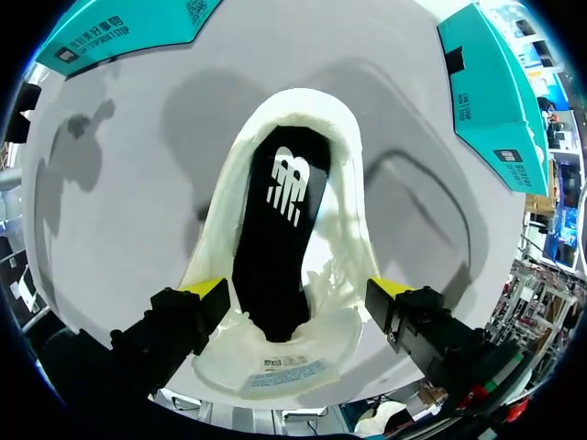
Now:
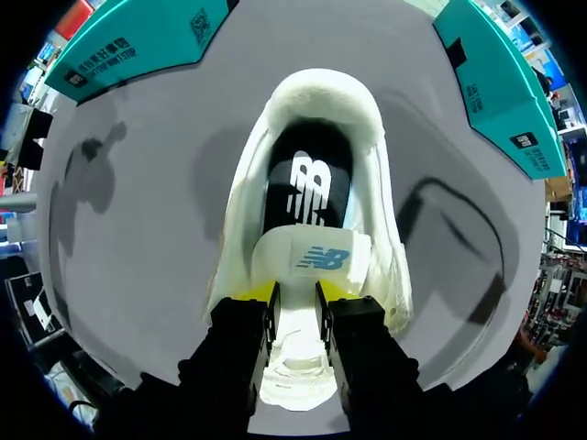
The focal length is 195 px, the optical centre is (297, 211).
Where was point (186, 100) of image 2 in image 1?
[177, 81]
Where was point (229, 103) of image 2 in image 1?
[220, 87]
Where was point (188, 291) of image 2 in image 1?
[172, 267]
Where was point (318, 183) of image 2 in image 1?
[297, 178]
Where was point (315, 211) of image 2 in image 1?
[292, 202]
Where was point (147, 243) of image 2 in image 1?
[133, 221]
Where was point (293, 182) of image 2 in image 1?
[274, 176]
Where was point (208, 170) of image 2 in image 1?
[195, 153]
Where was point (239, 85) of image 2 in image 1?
[231, 70]
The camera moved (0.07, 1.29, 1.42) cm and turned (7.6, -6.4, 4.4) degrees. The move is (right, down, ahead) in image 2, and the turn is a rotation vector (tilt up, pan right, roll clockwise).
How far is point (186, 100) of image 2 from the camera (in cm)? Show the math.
In image 1: (177, 81)
Lens distortion: too large to triangulate
Depth ≈ 17.1 cm
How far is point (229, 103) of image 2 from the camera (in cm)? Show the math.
In image 1: (220, 87)
Lens distortion: too large to triangulate
Depth ≈ 17.4 cm
